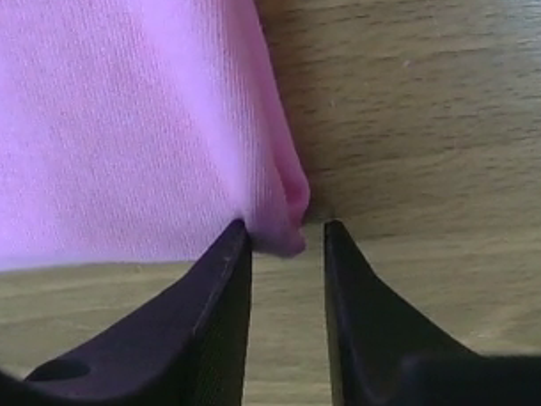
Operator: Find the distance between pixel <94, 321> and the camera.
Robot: 18.9 cm
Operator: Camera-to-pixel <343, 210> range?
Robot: 14.9 cm
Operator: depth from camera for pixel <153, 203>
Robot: 15.0 cm
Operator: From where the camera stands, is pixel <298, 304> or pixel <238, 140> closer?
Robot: Pixel <238, 140>
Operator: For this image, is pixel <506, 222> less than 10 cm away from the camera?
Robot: No
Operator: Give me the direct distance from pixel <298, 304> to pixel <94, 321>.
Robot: 5.6 cm
